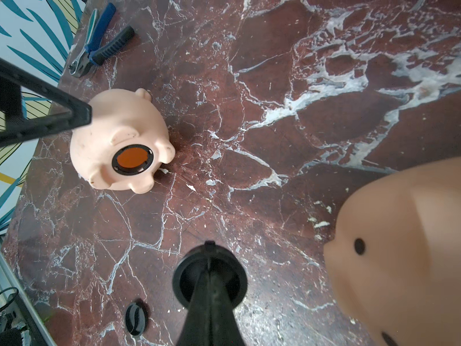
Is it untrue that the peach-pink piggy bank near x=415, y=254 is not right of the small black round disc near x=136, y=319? yes
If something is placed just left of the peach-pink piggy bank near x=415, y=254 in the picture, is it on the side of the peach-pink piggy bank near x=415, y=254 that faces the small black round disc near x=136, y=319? yes
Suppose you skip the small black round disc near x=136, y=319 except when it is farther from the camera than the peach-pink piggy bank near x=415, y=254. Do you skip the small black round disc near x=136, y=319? no
